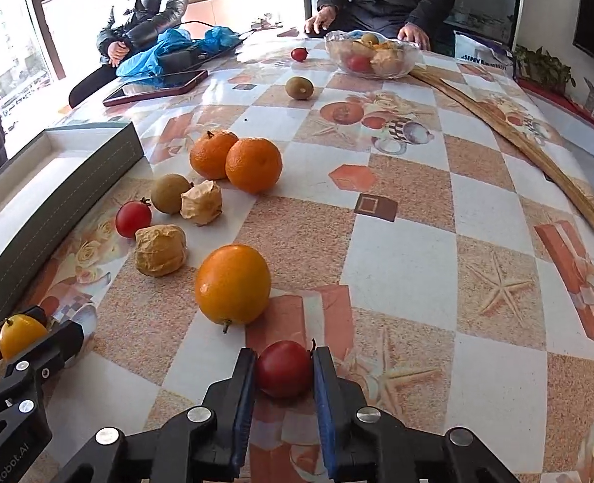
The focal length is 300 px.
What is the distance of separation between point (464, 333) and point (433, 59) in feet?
1.68

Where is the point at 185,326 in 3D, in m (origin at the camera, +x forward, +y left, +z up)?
(0.137, 0.054, -0.041)

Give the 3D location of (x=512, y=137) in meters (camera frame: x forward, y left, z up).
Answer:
(0.241, -0.218, 0.113)

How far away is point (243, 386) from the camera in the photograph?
0.290 feet

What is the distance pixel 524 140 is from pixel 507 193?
0.331 feet

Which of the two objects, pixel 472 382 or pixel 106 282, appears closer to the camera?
pixel 472 382

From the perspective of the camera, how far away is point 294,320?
0.14 meters

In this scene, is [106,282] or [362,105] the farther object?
[362,105]

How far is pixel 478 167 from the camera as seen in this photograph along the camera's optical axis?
21.5 cm

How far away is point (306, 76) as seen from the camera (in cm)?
34.5

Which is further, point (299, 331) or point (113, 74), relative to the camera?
point (113, 74)

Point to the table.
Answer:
(504,218)

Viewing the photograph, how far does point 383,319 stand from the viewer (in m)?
0.14

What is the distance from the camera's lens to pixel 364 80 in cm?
33.7

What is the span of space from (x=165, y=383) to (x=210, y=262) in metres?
0.06

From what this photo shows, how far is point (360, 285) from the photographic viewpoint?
0.489 feet

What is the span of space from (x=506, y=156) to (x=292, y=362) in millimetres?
267

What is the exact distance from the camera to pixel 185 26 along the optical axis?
1.36 m
